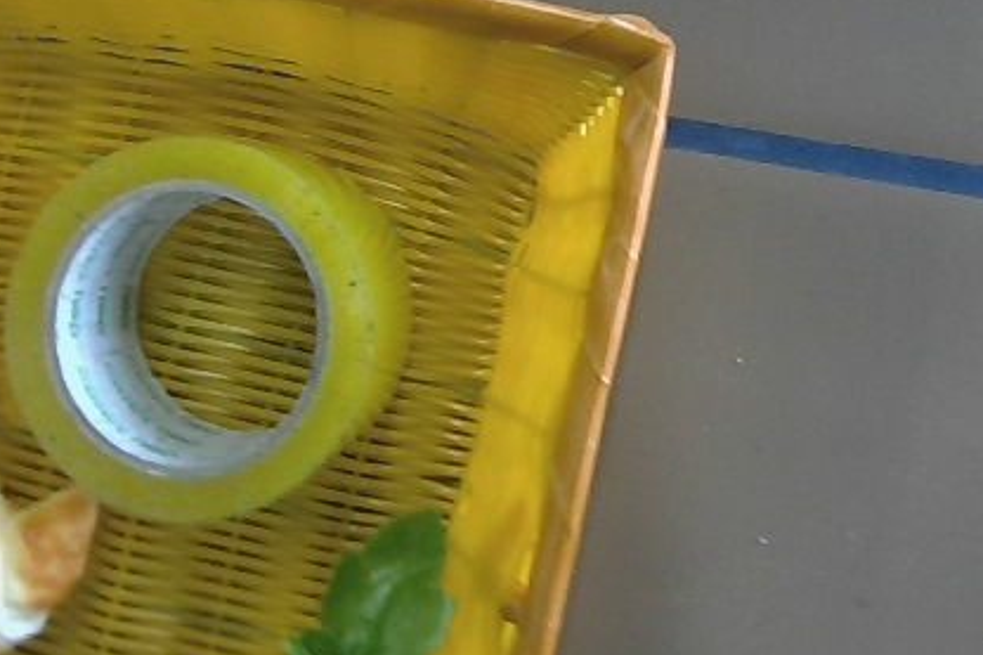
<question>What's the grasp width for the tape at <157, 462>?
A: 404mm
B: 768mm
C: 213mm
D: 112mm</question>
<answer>D</answer>
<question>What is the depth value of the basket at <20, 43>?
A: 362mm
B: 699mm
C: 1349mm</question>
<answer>A</answer>
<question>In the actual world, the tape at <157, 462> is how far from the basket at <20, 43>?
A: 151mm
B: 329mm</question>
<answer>A</answer>
